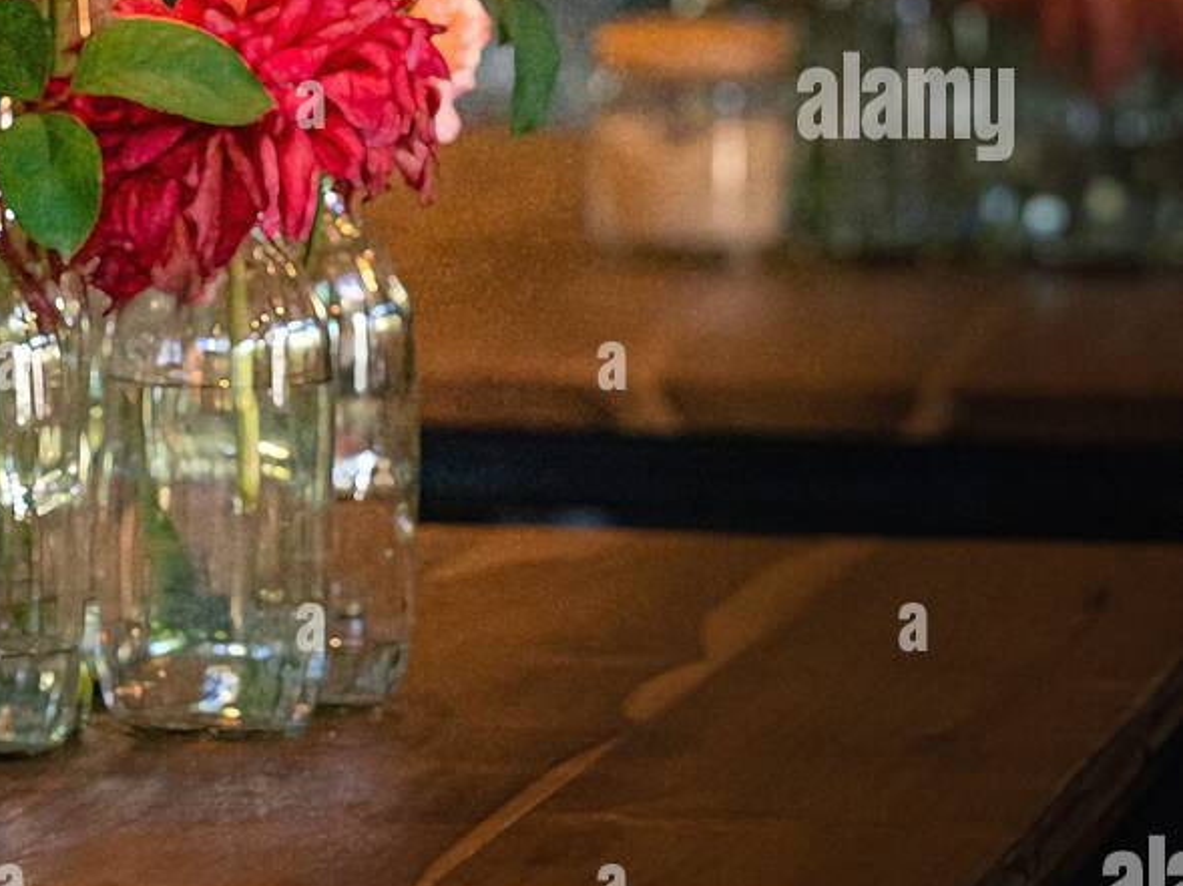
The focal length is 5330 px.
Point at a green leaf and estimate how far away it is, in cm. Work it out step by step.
Position in the image: (171, 71)
Endpoints: (81, 49), (268, 99)
Size in pixels = √((268 − 81)² + (99 − 49)²) = 194 px
Physical size ≈ 4.5 cm
Distance from the camera = focal length × physical size ÷ size in pixels = 5330 × 4.5 ÷ 194 = 123.6 cm
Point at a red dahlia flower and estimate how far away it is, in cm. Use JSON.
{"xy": [302, 137], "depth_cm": 125.9}
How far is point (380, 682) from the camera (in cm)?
135.2
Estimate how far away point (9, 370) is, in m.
1.274
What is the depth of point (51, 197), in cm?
124.5
